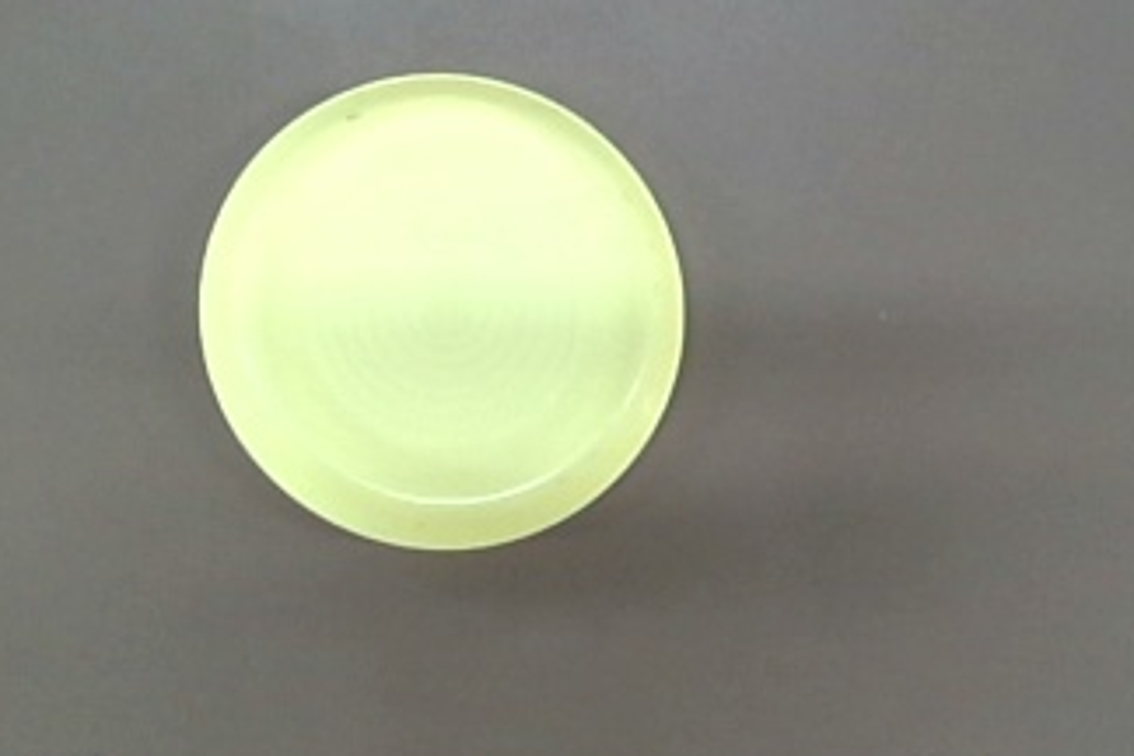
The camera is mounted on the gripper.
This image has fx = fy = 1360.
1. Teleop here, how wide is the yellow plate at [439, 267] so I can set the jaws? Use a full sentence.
The span of the yellow plate at [439, 267] from edge to edge is 18.6 centimetres.
